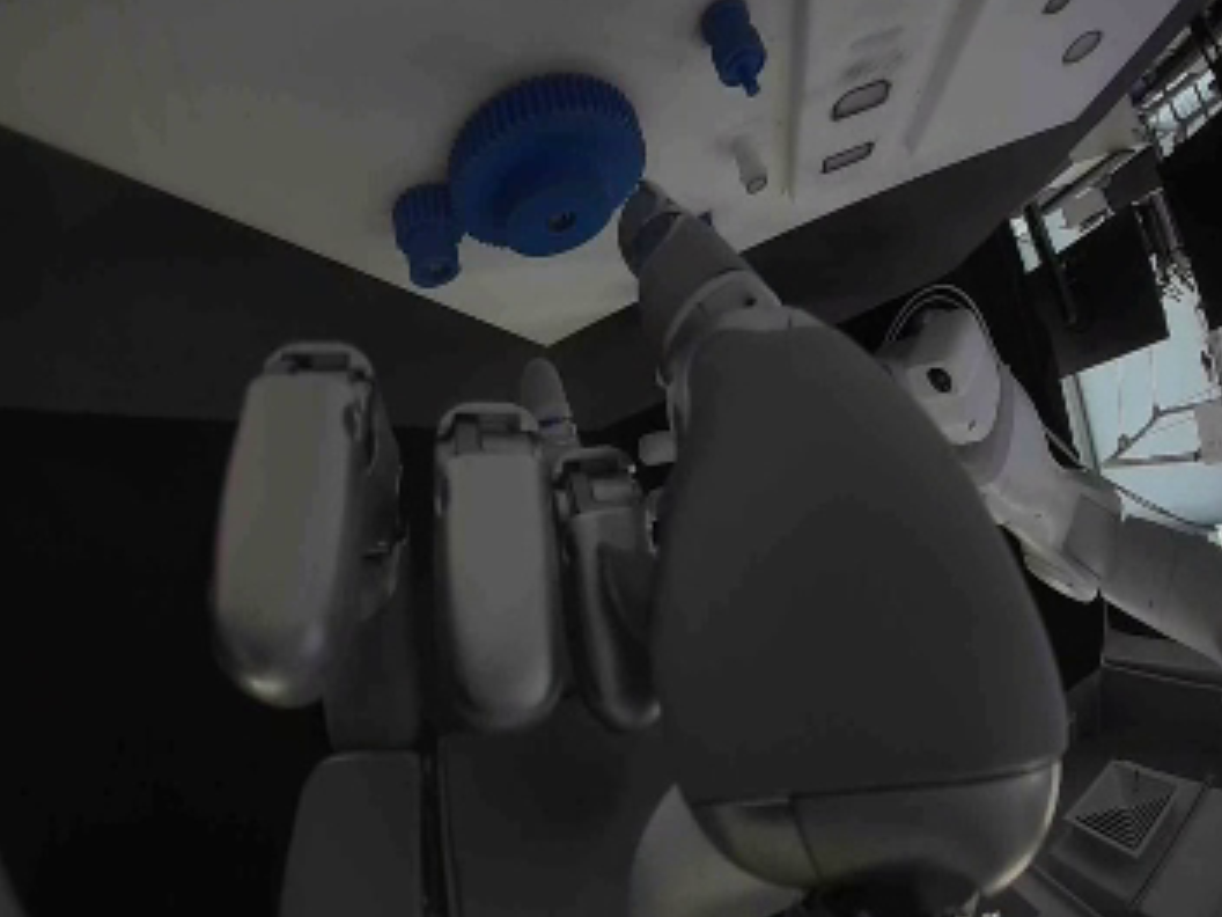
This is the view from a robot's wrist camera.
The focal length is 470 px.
Prompt: If the wrist camera were rolled a full turn about its viewing axis before the shot, which side of the gear @ <550, 164> would the blue peg @ <734, 36> appear on, left or right?
Response: right

Prompt: Would sliding the blue peg @ <734, 36> leftward in the image start closing the horizontal gap to the gear @ <550, 164>?
Response: yes

